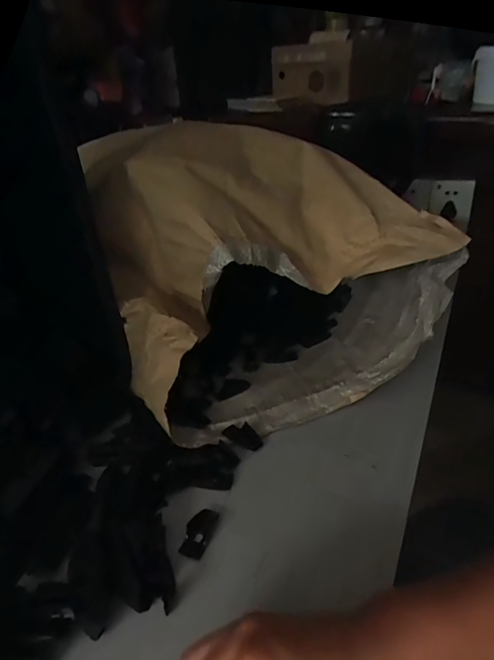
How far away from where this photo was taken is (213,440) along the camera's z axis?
437 millimetres

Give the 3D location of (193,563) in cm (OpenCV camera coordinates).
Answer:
(-4.1, 17.9, 34.3)

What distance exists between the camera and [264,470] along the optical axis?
0.419m

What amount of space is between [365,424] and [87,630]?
29.0cm

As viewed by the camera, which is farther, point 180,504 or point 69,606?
point 180,504

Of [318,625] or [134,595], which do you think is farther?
[134,595]

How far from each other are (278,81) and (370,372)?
38.69 inches

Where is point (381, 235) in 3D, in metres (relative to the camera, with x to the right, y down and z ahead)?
(0.142, -0.099, 0.473)

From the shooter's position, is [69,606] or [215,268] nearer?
[69,606]

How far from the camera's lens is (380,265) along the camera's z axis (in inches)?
17.79

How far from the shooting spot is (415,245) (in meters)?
0.455

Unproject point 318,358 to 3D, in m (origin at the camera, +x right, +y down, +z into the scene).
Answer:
(0.088, 0.036, 0.552)

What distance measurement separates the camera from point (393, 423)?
1.432ft

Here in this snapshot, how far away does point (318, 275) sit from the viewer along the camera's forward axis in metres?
0.477

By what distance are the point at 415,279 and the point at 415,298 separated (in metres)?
0.022

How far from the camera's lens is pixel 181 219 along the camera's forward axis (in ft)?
1.374

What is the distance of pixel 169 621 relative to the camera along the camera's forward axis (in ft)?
1.012

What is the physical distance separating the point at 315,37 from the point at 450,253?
1024mm

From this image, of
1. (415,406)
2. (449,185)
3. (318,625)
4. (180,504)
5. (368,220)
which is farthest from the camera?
(449,185)

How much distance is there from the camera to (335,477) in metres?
0.415

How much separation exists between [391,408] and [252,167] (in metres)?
0.306

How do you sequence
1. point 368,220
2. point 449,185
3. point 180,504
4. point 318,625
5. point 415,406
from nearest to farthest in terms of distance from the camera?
point 318,625 < point 180,504 < point 415,406 < point 368,220 < point 449,185

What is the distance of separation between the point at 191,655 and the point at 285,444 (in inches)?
8.34
